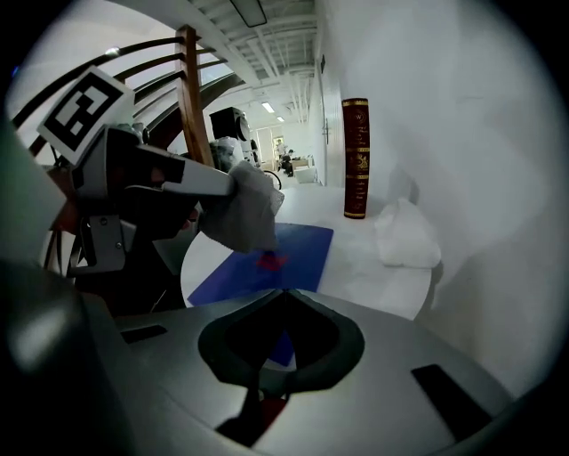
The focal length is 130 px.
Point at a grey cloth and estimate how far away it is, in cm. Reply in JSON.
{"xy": [240, 222], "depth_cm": 14.5}
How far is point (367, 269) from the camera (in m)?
0.160
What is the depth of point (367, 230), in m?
0.229
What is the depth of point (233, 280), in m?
0.173
